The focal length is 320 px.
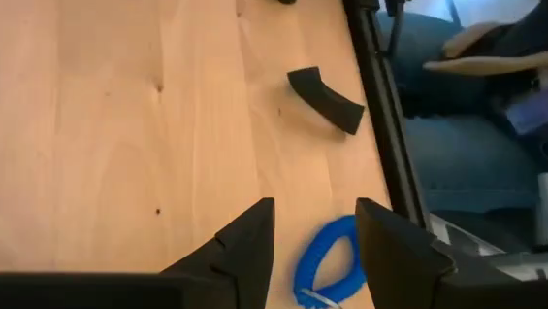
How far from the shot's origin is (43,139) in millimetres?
146

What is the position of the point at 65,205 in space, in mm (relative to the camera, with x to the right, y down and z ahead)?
(-93, 23, 142)

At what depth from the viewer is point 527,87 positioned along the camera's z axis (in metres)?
0.520

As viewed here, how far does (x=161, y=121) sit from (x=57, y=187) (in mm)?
56

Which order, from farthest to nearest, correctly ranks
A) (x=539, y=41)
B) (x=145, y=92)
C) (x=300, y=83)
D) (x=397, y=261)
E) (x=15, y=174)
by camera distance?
(x=539, y=41) → (x=300, y=83) → (x=145, y=92) → (x=15, y=174) → (x=397, y=261)

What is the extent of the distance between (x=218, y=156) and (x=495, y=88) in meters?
0.603

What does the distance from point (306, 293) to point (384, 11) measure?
233 millimetres

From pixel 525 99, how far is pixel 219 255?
0.655m

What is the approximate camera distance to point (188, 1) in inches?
7.85

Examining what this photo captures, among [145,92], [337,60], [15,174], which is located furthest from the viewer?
[337,60]

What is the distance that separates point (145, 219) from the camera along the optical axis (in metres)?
0.153

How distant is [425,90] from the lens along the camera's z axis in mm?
660

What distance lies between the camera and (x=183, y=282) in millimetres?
35

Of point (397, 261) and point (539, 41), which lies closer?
point (397, 261)

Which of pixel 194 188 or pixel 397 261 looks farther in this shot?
pixel 194 188

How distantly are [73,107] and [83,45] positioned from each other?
35mm

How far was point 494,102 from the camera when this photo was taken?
1.904 feet

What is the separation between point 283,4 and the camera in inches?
9.17

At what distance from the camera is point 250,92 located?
0.198 m

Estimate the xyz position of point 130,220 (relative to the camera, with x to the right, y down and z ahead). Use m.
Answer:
(-0.068, 0.031, 0.150)

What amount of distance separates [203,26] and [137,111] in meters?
0.071

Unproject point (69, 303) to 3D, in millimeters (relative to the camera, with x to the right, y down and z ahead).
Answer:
(-24, 17, 37)

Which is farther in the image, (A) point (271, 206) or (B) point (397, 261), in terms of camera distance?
(A) point (271, 206)
